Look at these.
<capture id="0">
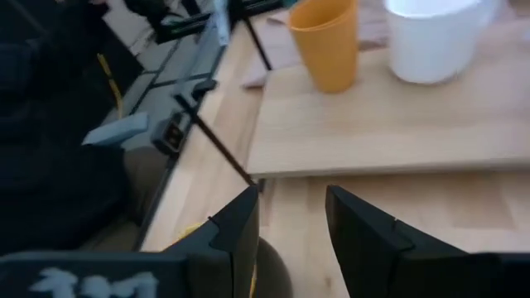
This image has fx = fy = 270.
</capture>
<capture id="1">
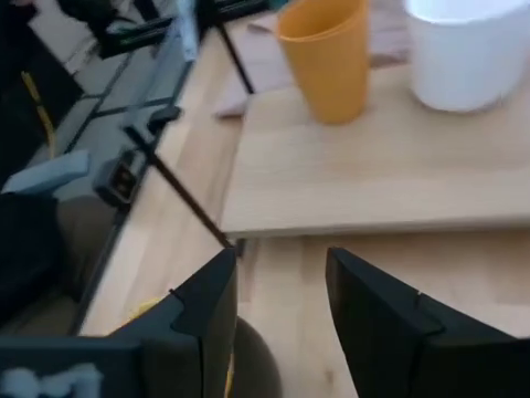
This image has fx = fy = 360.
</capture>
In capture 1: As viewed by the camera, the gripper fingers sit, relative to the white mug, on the left.
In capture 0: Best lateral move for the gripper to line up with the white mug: right.
